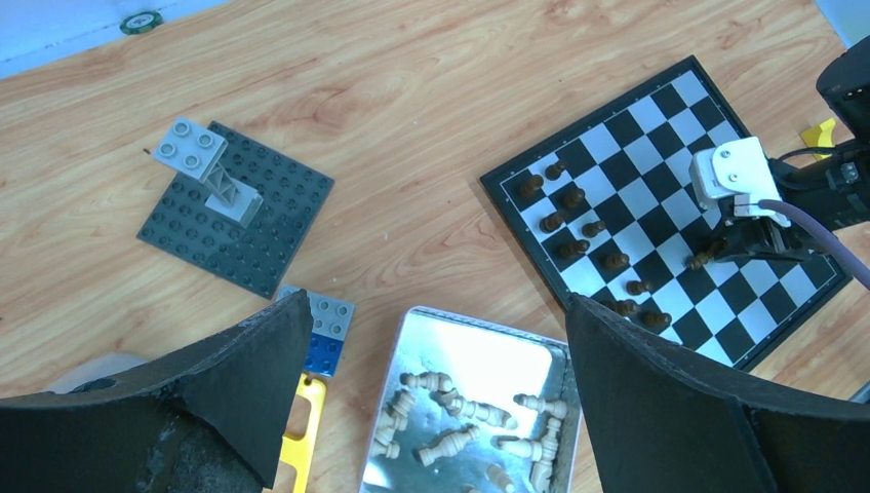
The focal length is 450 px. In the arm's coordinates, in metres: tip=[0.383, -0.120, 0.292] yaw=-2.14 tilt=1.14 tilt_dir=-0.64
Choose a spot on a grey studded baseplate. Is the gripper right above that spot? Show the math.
Grey studded baseplate: pixel (245, 254)
Where the gripper would land: (399, 339)
Gap right in the image ≈ -0.140 m
Gap up in the image ≈ 0.074 m
Image right, in the arm's axes = (cos(yaw), sin(yaw)) = (cos(-2.14), sin(-2.14)) = (-0.539, -0.842)
Image up, in the arm's axes = (-sin(yaw), cos(yaw)) = (0.842, -0.539)
Move = gap right × image right + gap up × image up = -0.140 × (-0.539, -0.842) + 0.074 × (0.842, -0.539) = (0.138, 0.078) m
Goal = tip + move = (0.383, -0.120) + (0.138, 0.078) = (0.521, -0.042) m
Distance to move = √(0.138² + 0.078²) = 0.159 m
Lined up (within 0.02 m)? 0.159 ≥ 0.02, so no
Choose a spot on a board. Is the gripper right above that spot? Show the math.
Board: pixel (738, 303)
Where the gripper would land: (399, 339)
Gap right in the image ≈ 0.358 m
Gap up in the image ≈ 0.042 m
Image right, in the arm's axes = (cos(yaw), sin(yaw)) = (cos(-2.14), sin(-2.14)) = (-0.539, -0.842)
Image up, in the arm's axes = (-sin(yaw), cos(yaw)) = (0.842, -0.539)
Move = gap right × image right + gap up × image up = 0.358 × (-0.539, -0.842) + 0.042 × (0.842, -0.539) = (-0.158, -0.324) m
Goal = tip + move = (0.383, -0.120) + (-0.158, -0.324) = (0.225, -0.444) m
Distance to move = √((-0.158)² + (-0.324)²) = 0.360 m
Lined up (within 0.02 m)? 0.360 ≥ 0.02, so no
